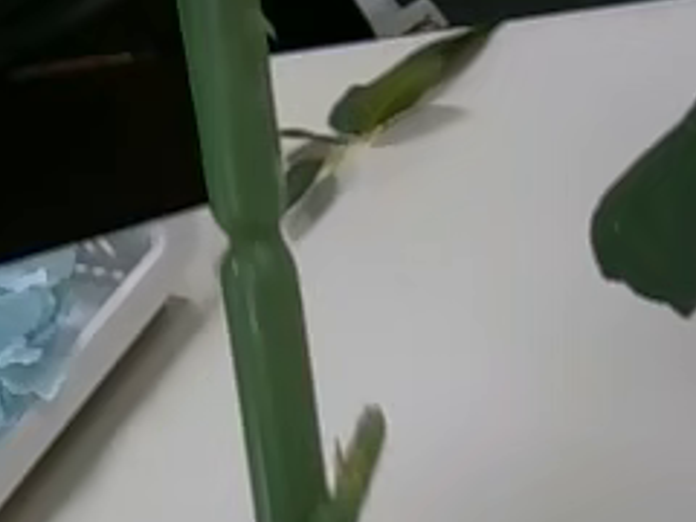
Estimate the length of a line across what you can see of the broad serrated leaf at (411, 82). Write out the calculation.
Physical span ≈ 9.1 cm
Endpoints: (331, 128), (485, 41)
Span in the image = √((485 − 331)² + (128 − 41)²) = 177 px
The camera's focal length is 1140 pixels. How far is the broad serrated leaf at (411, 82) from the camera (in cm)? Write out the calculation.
Depth = focal length × physical span / span in the image = 1140 × 9.1 / 177 = 58.6 cm
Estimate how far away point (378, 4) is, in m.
2.343
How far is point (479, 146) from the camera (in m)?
0.531
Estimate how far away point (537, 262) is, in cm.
45.2
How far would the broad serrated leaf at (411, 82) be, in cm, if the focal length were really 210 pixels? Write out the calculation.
Depth = focal length × physical span / span in the image = 210 × 9.1 / 177 = 10.8 cm
